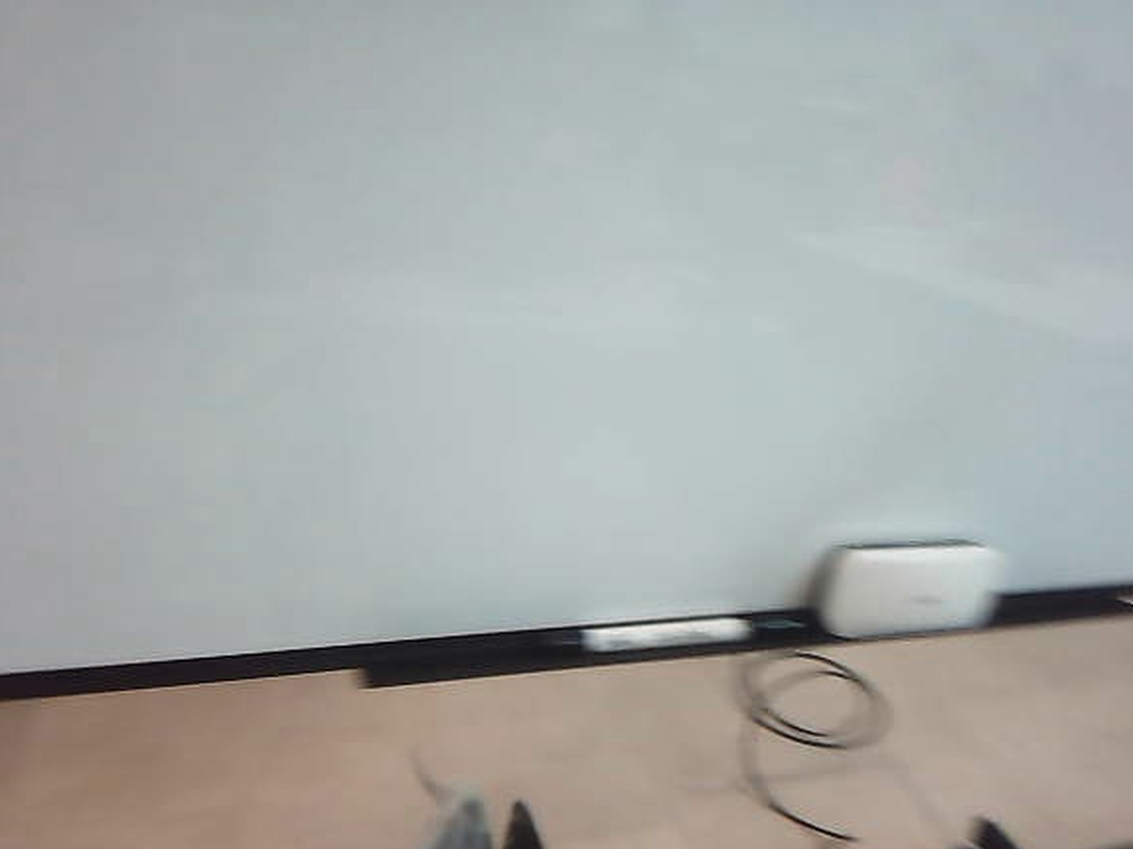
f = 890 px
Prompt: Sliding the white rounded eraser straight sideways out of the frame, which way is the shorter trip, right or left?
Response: Right

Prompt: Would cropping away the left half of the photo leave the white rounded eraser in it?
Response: Yes

